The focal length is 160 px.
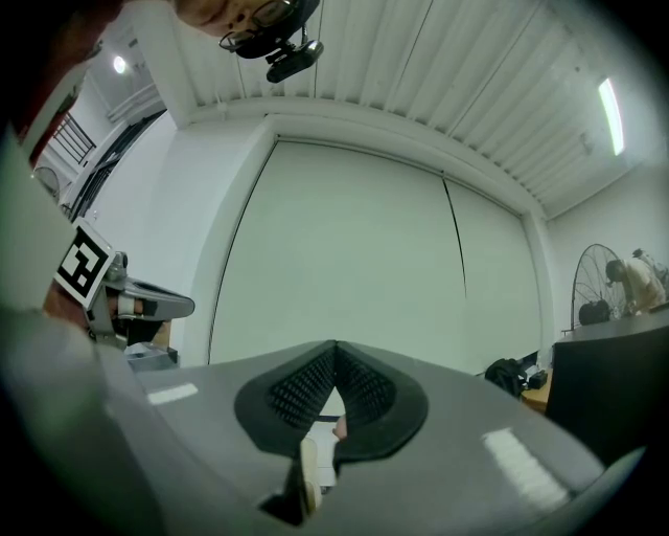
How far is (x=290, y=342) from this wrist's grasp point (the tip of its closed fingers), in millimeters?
816

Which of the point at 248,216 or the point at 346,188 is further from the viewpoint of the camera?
the point at 346,188

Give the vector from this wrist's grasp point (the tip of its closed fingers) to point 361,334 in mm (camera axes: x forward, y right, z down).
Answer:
(747, 142, 343)

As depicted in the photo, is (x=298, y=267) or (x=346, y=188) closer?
(x=298, y=267)

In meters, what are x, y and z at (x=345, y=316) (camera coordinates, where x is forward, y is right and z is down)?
(0.870, 0.045, 0.292)

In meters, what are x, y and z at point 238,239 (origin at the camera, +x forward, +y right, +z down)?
(0.911, -0.636, -0.169)

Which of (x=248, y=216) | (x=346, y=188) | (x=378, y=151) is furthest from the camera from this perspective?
(x=378, y=151)

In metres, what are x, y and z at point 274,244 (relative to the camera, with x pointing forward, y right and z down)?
(0.931, -0.391, -0.130)

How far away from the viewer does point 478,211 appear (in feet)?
4.352

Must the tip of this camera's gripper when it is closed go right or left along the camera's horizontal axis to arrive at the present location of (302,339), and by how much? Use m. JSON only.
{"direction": "left", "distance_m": 0.184}

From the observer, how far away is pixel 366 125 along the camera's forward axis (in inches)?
44.00

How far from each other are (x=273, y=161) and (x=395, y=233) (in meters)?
1.154

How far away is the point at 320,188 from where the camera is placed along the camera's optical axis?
1096mm

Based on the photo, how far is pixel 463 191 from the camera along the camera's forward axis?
1381 mm

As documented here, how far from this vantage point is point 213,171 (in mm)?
846

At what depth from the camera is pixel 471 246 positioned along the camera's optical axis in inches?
45.85

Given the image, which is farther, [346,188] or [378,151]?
[378,151]

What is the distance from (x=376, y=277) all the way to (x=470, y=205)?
1.436 meters

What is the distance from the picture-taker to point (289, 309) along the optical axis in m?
0.838

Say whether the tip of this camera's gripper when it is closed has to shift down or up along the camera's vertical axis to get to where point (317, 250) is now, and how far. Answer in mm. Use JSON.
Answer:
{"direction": "up", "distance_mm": 143}

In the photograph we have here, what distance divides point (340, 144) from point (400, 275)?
4.180 ft

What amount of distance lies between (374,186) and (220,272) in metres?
1.271

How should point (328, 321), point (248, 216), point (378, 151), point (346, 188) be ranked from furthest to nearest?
point (378, 151)
point (346, 188)
point (248, 216)
point (328, 321)

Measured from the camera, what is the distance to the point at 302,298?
864mm

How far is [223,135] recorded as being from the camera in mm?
965

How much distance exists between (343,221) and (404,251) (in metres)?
0.467

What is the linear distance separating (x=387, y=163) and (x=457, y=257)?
1036 mm
